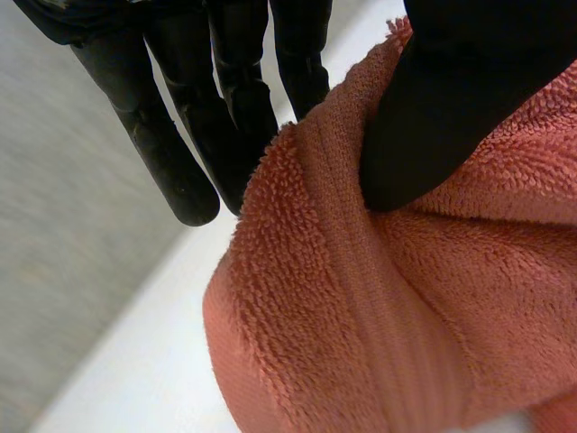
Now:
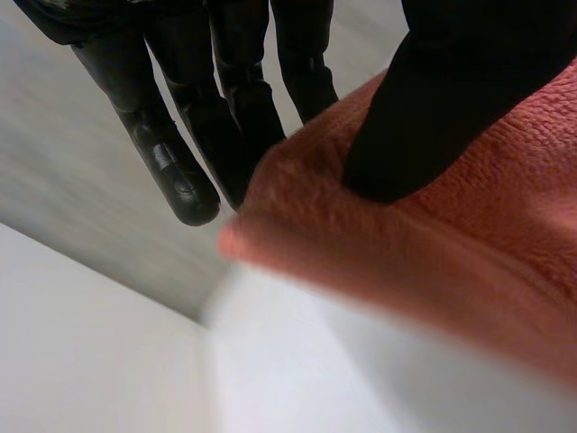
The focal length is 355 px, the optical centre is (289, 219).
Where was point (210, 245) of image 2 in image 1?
[39, 375]
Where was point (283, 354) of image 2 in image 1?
out of view
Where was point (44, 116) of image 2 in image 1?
out of view
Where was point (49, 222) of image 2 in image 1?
out of view
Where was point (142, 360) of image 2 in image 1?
out of view
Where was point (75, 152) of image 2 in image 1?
out of view
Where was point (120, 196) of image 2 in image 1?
out of view
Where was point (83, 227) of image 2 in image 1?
out of view
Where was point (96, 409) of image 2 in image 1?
out of view
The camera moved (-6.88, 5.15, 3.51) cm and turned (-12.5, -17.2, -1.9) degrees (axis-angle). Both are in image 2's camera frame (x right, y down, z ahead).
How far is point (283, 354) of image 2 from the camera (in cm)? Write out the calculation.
In image 1: out of view, so can't triangulate
Depth ~ 40.2 cm
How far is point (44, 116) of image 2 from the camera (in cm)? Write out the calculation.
In image 1: out of view, so can't triangulate
Depth ~ 51.4 cm
